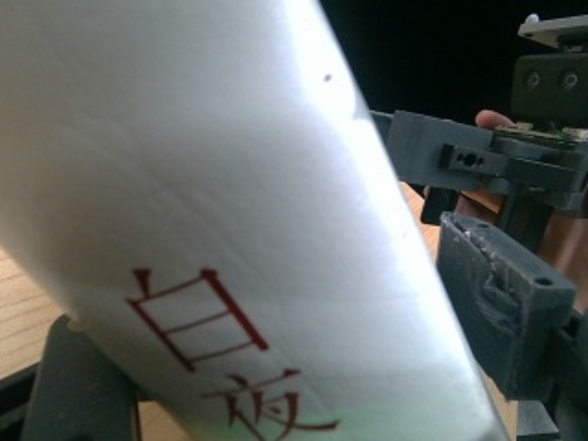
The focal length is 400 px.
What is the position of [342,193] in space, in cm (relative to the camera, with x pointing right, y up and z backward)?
(0.6, 0.3, -5.1)

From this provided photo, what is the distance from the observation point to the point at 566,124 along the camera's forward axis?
0.19 metres

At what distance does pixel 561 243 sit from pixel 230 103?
8.60 inches

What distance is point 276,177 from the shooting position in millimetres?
48

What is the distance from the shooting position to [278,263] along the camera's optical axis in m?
0.05

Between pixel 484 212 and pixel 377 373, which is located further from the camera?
pixel 484 212

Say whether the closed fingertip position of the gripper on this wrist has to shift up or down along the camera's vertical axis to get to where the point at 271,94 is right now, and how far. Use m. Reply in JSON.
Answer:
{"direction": "up", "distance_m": 0.022}

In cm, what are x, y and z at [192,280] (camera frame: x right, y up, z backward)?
(-1.4, -0.8, -5.3)

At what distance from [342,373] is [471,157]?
11.6cm

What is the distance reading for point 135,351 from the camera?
0.06m

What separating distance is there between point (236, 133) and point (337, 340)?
32 mm

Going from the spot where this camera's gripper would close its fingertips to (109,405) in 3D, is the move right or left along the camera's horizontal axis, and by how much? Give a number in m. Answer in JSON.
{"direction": "left", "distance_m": 0.032}

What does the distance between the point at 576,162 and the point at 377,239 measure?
131 mm

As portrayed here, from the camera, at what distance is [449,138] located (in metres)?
0.14

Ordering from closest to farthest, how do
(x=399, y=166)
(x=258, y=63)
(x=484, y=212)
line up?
(x=258, y=63), (x=399, y=166), (x=484, y=212)

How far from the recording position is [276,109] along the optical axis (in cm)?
4.6

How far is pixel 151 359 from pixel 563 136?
200 millimetres

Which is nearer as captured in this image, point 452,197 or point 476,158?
point 476,158

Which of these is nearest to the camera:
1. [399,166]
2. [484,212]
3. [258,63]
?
[258,63]

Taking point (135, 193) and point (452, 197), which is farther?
point (452, 197)

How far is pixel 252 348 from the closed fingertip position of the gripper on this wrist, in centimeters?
5.9

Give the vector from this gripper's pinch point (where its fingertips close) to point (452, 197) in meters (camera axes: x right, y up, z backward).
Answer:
(0.079, 0.020, -0.103)

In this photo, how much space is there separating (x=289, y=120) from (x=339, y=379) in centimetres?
3.8

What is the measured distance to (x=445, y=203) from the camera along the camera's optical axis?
21.9cm

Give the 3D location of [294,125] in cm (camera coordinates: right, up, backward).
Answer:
(0.0, 1.1, -4.7)

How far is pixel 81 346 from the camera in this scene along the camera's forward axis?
62 mm

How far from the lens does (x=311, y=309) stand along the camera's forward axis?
0.06 m
